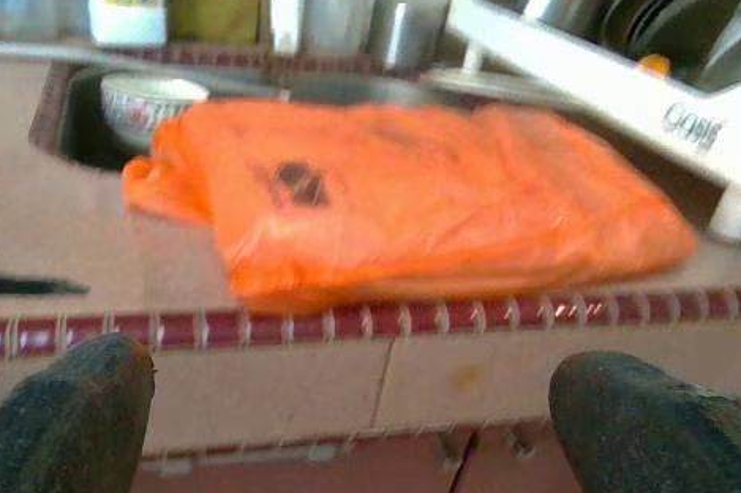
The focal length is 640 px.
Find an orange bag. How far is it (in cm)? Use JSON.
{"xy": [334, 206], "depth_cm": 29.0}
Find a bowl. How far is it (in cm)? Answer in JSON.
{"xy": [138, 101], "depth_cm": 58.1}
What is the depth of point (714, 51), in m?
0.510
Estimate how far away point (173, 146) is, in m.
0.402
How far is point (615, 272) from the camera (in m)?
0.343
